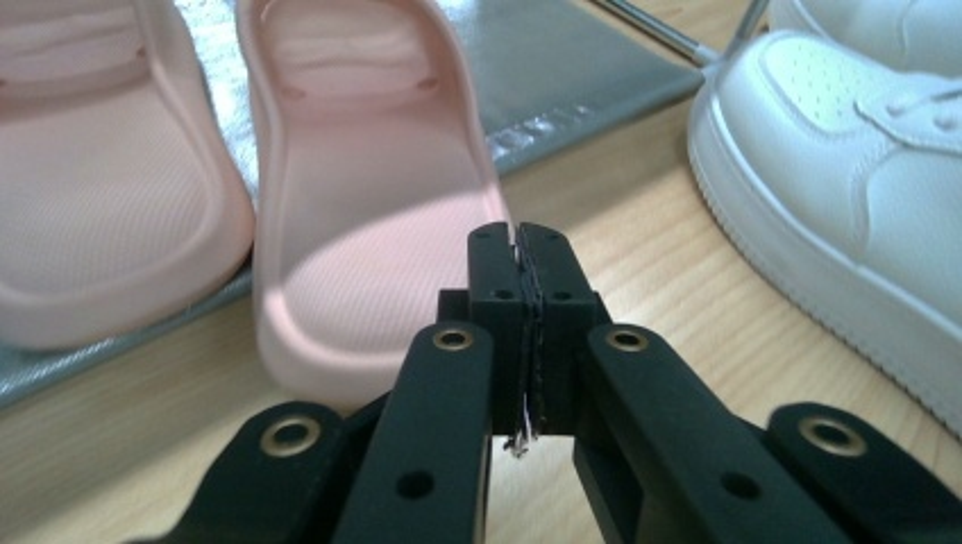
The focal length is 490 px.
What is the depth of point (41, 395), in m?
0.16
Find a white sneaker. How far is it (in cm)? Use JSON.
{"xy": [827, 132], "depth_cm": 19.5}
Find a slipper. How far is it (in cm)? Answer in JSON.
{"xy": [380, 177], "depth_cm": 18.2}
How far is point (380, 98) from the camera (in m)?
0.21
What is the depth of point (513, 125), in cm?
26.5
